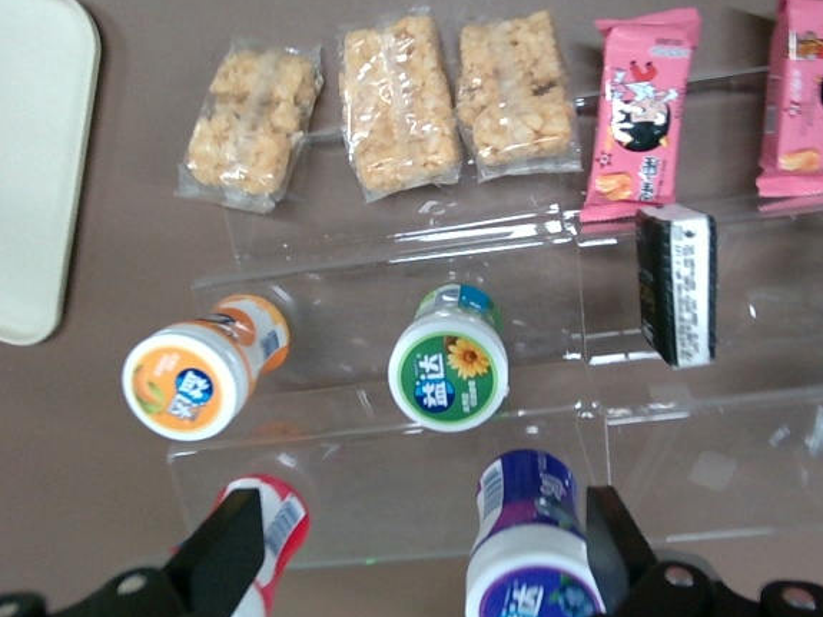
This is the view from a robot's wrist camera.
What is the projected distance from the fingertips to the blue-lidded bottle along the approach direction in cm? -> I'd say 3.9 centimetres.
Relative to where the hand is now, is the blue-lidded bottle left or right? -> The blue-lidded bottle? right.
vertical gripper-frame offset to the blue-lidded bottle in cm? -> Nudge it 4.9 centimetres down.
